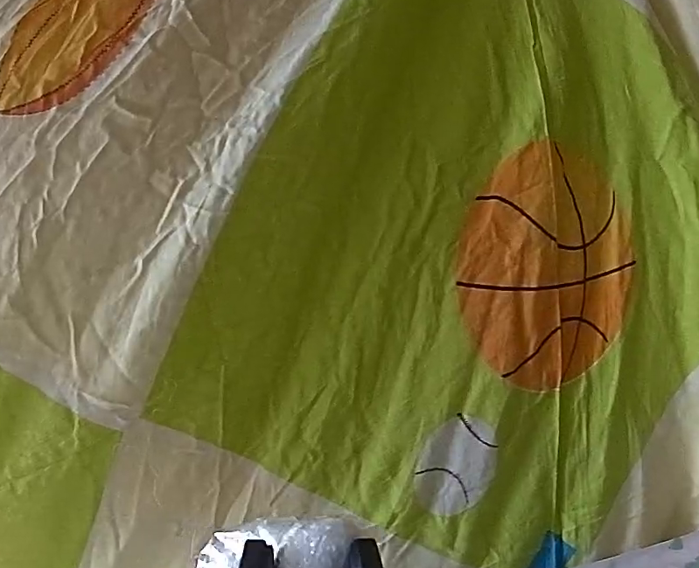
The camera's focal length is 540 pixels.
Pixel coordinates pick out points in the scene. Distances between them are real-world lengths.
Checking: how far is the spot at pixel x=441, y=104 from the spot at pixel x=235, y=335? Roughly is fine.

It's about 21 cm.

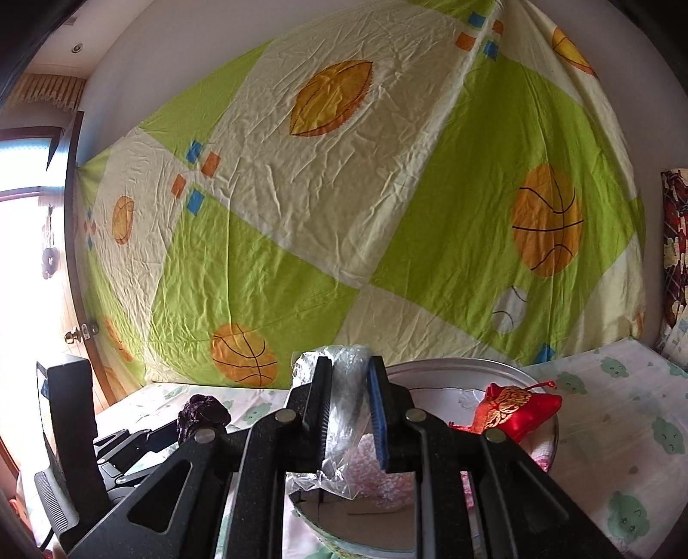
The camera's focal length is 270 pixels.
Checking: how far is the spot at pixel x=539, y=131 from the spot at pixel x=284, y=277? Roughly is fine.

It's about 46 cm.

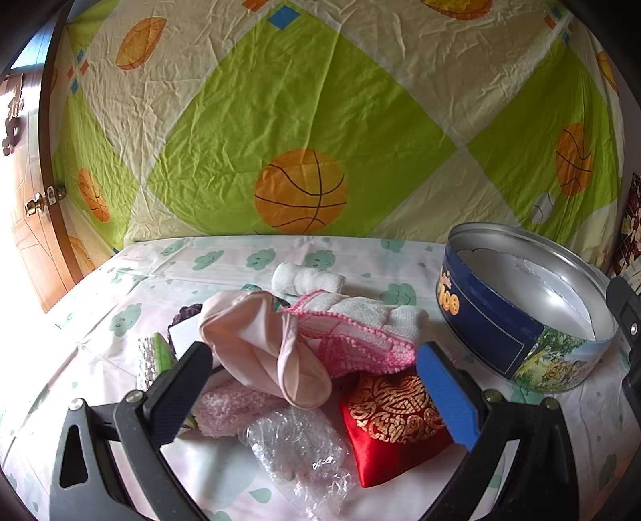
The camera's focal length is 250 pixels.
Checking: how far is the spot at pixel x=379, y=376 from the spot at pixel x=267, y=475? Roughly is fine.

It's about 10 cm.

